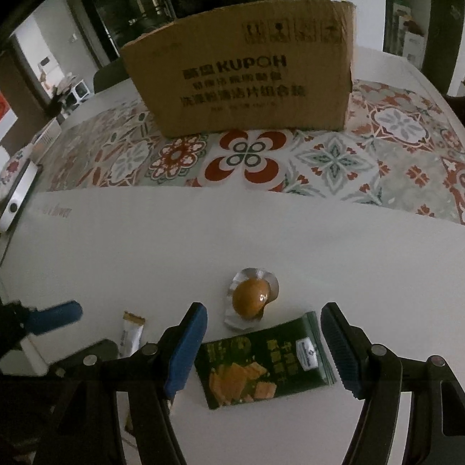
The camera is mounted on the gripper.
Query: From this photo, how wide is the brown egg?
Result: Around 2.8 cm
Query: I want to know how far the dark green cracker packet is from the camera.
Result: Around 12.2 cm
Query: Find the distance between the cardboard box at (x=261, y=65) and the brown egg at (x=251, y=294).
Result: Around 19.4 cm
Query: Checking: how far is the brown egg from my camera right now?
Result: Around 14.0 cm
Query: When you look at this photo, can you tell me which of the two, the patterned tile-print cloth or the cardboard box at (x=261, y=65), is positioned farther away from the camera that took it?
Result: The patterned tile-print cloth
